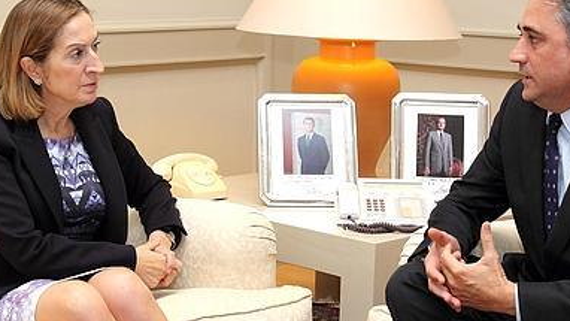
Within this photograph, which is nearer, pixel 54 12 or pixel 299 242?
pixel 54 12

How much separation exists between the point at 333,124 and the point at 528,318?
131 centimetres

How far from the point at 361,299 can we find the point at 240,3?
2202mm

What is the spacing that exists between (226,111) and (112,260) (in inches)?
93.6

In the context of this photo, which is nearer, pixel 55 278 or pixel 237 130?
pixel 55 278

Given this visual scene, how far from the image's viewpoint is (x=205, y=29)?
15.8 ft

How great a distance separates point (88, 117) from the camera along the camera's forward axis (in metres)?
2.87

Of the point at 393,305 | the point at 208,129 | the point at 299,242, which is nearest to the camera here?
the point at 393,305

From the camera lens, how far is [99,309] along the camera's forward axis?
2483 mm

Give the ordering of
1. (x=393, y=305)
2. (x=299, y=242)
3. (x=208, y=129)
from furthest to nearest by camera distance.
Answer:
1. (x=208, y=129)
2. (x=299, y=242)
3. (x=393, y=305)

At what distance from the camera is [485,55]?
4625 mm

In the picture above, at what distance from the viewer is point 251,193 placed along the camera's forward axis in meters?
3.63

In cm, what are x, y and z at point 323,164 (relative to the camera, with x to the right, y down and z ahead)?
(11, 1, 346)

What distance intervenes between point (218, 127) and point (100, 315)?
8.46 feet

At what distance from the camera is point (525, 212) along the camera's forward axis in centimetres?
255

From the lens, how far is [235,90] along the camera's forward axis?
5.07 m

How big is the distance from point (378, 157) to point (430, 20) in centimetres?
48

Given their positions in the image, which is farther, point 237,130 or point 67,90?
point 237,130

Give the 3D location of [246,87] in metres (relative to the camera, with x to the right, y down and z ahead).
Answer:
(-0.16, -0.31, 5.12)

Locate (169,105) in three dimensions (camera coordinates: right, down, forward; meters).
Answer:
(-0.46, -0.22, 4.79)

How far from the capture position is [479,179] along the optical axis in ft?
8.94

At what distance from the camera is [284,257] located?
128 inches

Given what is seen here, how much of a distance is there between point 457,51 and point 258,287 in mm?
2044
